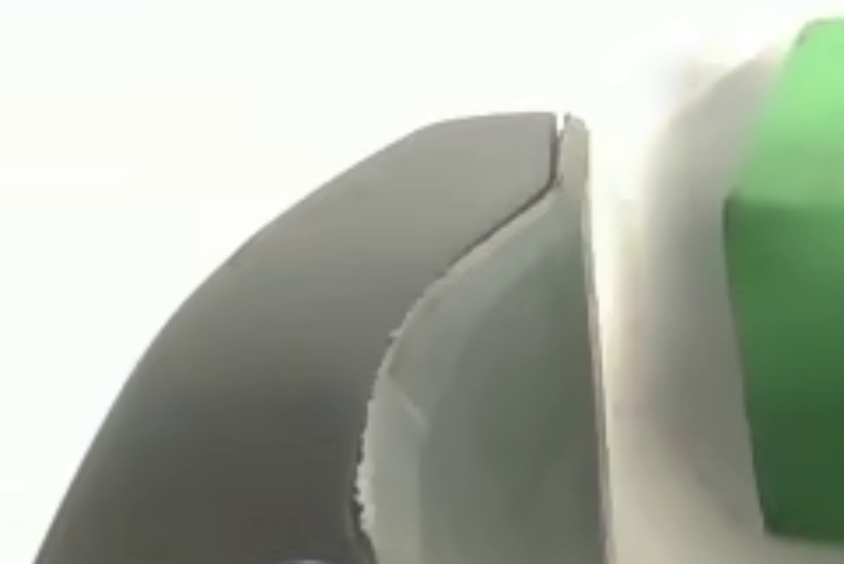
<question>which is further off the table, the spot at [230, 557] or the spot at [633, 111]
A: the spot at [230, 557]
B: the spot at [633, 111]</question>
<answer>A</answer>
